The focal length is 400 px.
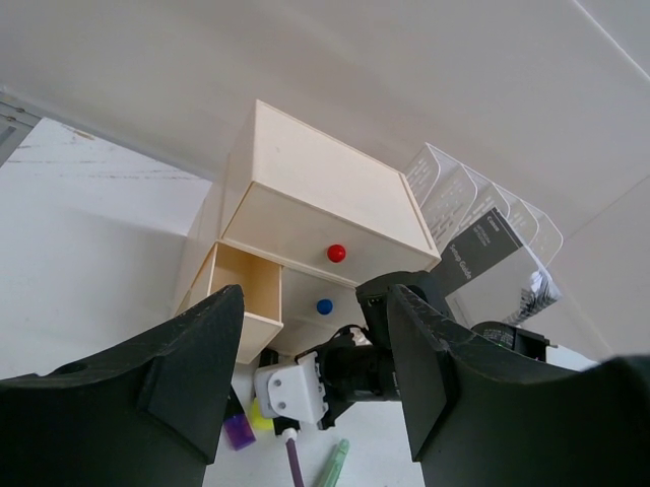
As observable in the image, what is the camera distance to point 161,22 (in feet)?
1.836

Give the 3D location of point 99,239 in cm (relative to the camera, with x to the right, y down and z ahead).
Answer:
(-29.3, -1.2, 50.5)

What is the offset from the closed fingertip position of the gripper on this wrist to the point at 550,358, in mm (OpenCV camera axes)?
(194, 76, 183)

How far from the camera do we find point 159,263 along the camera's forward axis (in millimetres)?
533

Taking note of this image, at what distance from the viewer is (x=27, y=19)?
0.540 m

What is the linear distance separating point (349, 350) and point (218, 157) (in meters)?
0.464

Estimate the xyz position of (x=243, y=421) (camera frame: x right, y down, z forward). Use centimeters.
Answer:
(-9.3, 18.9, 43.5)

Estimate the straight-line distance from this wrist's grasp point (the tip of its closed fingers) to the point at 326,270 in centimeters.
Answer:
28.4

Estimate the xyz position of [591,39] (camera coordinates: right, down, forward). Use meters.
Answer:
(0.437, -0.348, 0.651)

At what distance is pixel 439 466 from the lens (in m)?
0.081

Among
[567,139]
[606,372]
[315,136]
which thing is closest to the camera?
[606,372]

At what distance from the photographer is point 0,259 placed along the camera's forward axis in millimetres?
422

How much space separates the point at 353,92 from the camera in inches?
26.18

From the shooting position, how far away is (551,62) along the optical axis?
26.31 inches

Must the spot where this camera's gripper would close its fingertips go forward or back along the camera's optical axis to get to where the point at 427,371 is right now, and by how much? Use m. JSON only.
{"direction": "back", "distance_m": 0.061}

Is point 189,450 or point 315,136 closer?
point 189,450

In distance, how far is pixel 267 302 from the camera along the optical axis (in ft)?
1.321

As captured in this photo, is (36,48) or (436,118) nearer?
(36,48)

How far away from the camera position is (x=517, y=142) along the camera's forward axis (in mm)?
768

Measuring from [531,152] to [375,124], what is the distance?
0.334 meters

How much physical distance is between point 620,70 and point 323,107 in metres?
0.528

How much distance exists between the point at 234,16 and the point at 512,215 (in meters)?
0.570

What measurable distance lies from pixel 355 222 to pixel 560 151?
62.1 centimetres

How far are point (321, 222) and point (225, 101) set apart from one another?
0.375m

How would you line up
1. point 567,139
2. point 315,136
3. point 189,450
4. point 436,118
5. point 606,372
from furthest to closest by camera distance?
point 567,139
point 436,118
point 315,136
point 189,450
point 606,372

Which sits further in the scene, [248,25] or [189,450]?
[248,25]

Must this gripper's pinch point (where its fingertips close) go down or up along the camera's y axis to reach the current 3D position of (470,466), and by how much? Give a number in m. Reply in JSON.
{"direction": "down", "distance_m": 0.021}
